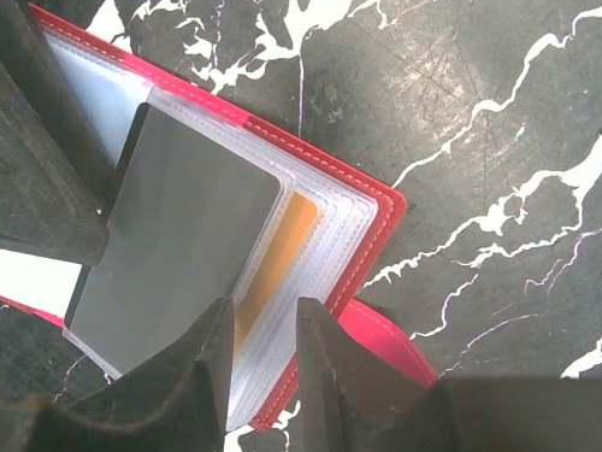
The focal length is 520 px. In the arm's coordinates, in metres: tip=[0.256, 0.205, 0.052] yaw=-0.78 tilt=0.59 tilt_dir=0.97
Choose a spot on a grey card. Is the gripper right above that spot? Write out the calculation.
Grey card: pixel (196, 197)
Going straight down, the gripper lands at: (266, 299)
Gap right in the image ≈ -0.022 m
Gap up in the image ≈ 0.029 m
Image right, in the arm's axes = (cos(yaw), sin(yaw)) = (cos(-0.78), sin(-0.78)) = (0.711, -0.703)
Image up, in the arm's axes = (-sin(yaw), cos(yaw)) = (0.703, 0.711)
Move = gap right · image right + gap up · image up = -0.022 · (0.711, -0.703) + 0.029 · (0.703, 0.711) = (0.005, 0.036) m
Target = tip + move = (0.256, 0.205) + (0.005, 0.036) = (0.261, 0.241) m
Length of the move = √(0.005² + 0.036²) = 0.036 m
Lined up (within 0.02 m)? 0.036 ≥ 0.02, so no
